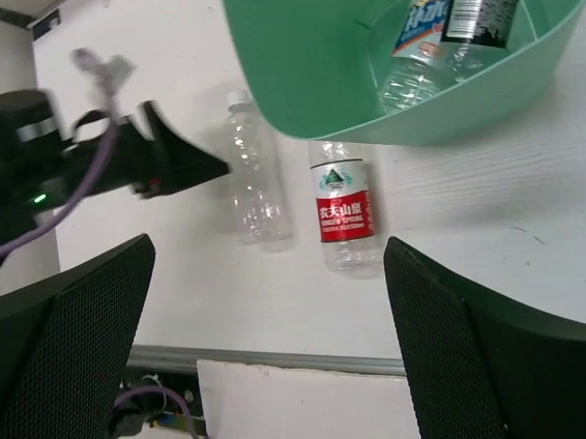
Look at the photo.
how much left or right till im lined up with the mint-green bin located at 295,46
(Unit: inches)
Right 0.5 inches
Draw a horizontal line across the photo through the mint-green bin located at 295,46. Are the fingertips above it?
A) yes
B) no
B) no
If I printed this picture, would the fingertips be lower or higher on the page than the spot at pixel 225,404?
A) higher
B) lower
A) higher
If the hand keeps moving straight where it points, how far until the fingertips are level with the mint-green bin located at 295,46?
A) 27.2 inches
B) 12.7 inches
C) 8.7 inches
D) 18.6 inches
C) 8.7 inches
